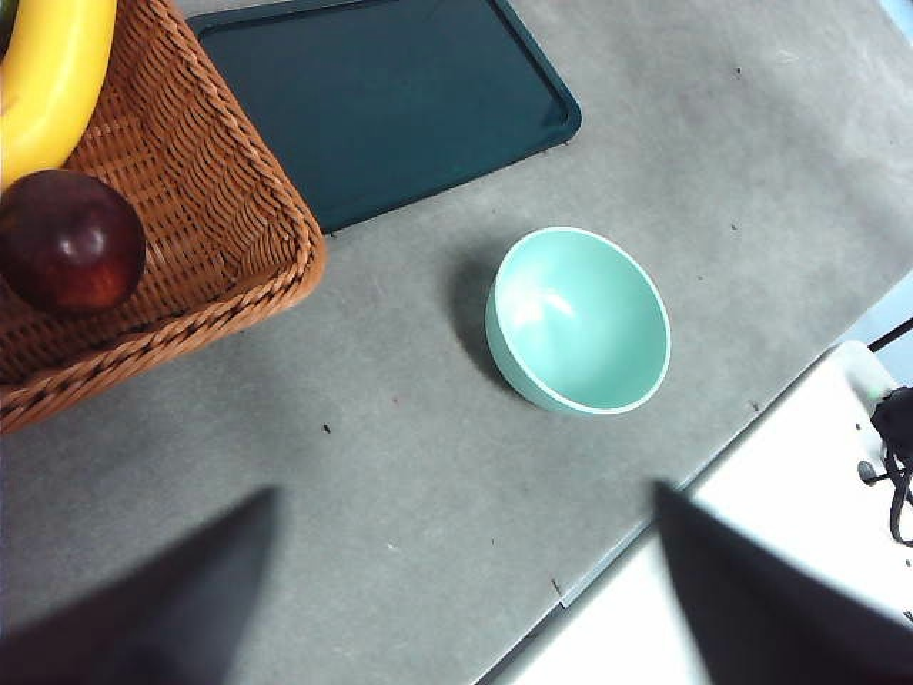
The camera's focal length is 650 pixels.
Measured only along the gripper's pointing direction, how far away from the fingertips is the yellow banana? [centimeters]
=> About 22.6 centimetres along the axis.
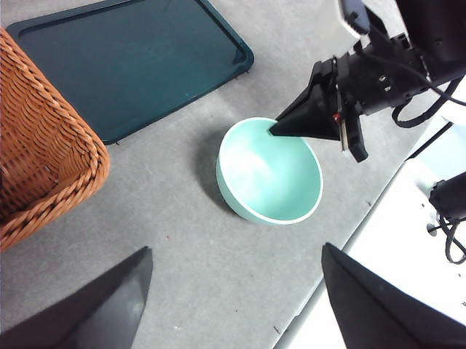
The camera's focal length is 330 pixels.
Measured only along the gripper's pointing direction, how far away from the fingertips is the woven basket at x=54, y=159? [centimeters]
=> About 17.1 centimetres along the axis.
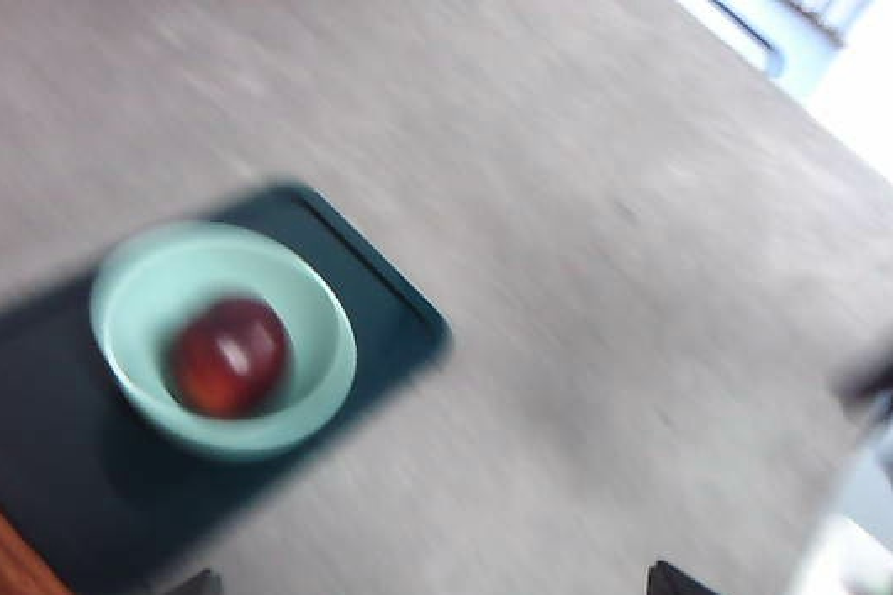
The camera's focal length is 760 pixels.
Measured only along the gripper's pointing direction, how far away from the fingertips is the red fruit? [centimeters]
=> About 25.3 centimetres along the axis.
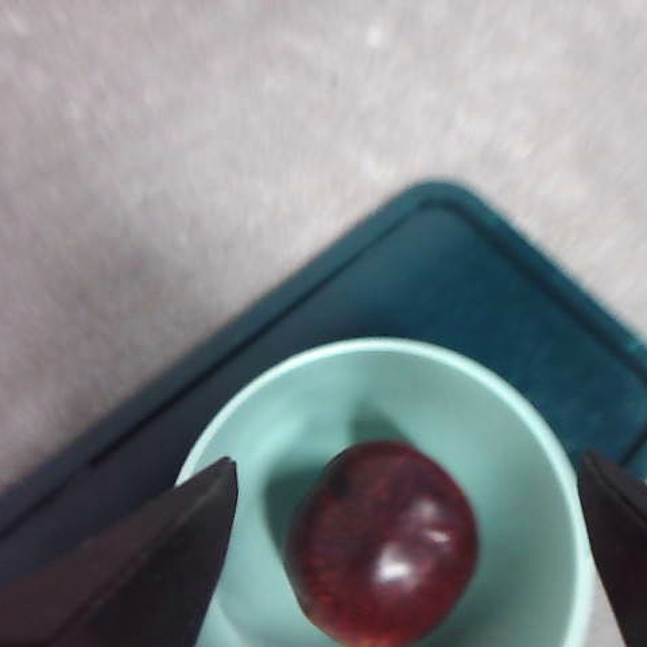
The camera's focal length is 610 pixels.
Measured only along the gripper's pointing direction, how far away from the fingertips is the red fruit? [centimeters]
=> About 3.3 centimetres along the axis.
